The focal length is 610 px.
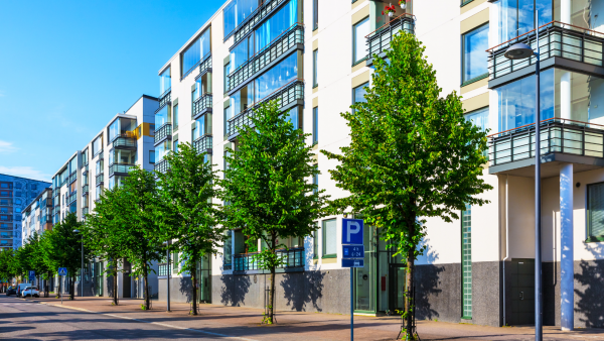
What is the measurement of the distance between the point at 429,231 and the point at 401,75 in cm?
880

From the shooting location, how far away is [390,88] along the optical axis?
16.7 m

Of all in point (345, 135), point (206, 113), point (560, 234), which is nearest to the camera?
point (560, 234)

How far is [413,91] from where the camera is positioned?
1616cm

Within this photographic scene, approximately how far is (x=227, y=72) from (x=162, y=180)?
1564 cm

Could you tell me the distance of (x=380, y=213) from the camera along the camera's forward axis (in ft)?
54.2

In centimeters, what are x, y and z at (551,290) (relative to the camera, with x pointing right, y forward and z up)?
(822, 2020, -393)

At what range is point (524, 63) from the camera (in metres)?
19.7

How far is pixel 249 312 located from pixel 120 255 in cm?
1198

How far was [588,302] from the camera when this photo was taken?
18.7 meters

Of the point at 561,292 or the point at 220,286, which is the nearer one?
the point at 561,292

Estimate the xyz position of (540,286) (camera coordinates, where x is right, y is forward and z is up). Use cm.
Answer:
(550, 1415, -266)

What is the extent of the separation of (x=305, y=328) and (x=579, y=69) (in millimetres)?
12302

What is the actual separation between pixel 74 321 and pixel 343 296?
38.7ft

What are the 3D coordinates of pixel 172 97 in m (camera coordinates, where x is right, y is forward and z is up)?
(-11.81, 55.94, 6.66)

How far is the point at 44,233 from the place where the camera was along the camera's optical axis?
75.4 metres

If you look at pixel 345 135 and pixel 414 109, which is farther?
pixel 345 135

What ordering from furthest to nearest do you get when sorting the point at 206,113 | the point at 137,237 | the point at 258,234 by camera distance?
the point at 206,113
the point at 137,237
the point at 258,234

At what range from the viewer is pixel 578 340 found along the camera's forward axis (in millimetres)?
15703

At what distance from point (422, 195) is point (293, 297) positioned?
59.1ft

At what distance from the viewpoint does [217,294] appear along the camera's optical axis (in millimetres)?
42719

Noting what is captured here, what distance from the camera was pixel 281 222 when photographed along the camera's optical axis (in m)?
22.7

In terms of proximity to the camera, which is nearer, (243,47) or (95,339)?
(95,339)
